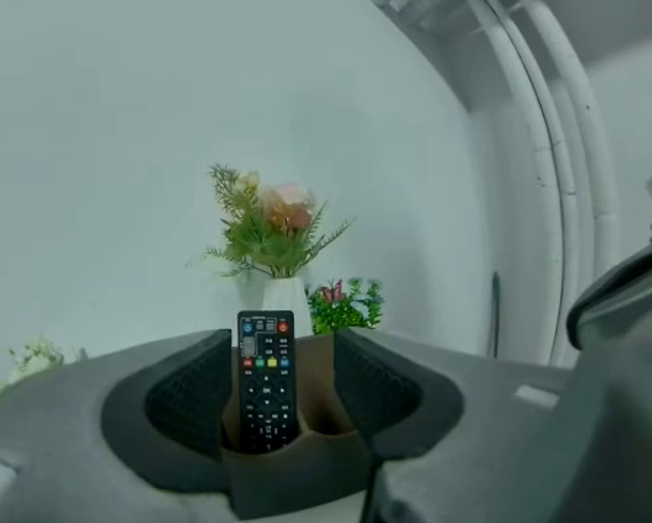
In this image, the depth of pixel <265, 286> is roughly 29 cm.
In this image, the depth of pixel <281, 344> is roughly 18 cm.
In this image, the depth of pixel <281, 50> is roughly 39 cm.
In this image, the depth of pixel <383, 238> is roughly 57 cm.
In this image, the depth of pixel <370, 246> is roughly 55 cm.
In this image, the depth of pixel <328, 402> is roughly 22 cm.
